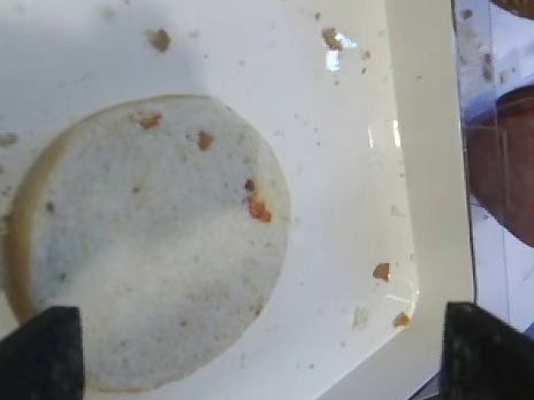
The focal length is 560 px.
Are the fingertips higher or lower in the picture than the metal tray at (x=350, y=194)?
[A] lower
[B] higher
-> A
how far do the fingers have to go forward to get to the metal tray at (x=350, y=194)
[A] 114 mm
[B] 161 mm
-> A
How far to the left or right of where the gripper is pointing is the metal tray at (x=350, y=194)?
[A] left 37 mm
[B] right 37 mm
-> B
